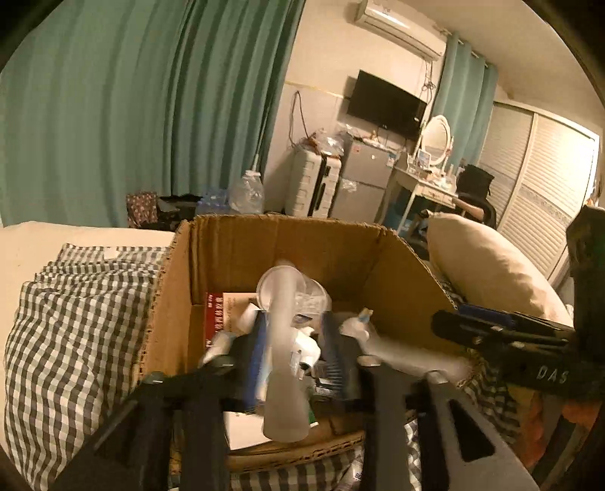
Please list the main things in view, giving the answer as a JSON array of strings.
["cardboard box", "curtains", "television", "air conditioner", "suitcase", "refrigerator", "mirror", "pillow", "checked fabric", "plastic bottle", "gripper"]
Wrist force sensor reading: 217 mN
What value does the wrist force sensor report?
217 mN
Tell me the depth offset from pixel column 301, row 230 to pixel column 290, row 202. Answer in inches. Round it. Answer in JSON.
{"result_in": 61}
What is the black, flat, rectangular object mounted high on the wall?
It is a flat-screen television.
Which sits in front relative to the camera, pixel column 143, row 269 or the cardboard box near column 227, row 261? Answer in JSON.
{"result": "cardboard box near column 227, row 261"}
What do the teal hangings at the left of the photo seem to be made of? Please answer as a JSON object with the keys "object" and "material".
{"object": "teal hangings", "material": "fabric"}
